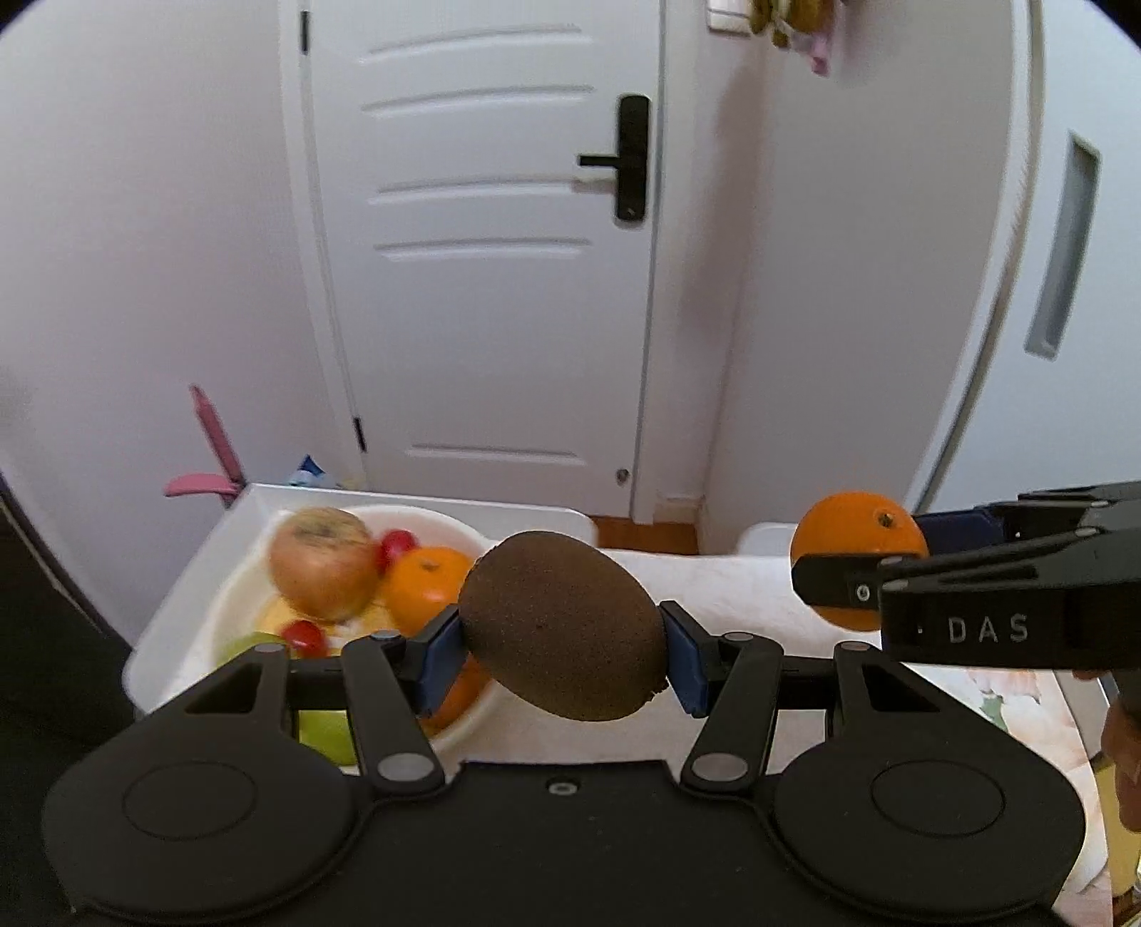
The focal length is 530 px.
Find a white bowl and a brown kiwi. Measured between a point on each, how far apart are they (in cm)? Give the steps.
White bowl: at (239, 603), depth ≈ 30.1 cm
Brown kiwi: at (556, 619), depth ≈ 12.8 cm
Difference in the image plane ≈ 21.7 cm
Depth difference = 30.1 - 12.8 = 17.3 cm
Distance = √(difference in the image plane² + depth difference²) = √(21.7² + 17.3²) = 27.8 cm
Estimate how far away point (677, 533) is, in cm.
149.2
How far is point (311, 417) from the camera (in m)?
1.26
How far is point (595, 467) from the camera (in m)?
1.42
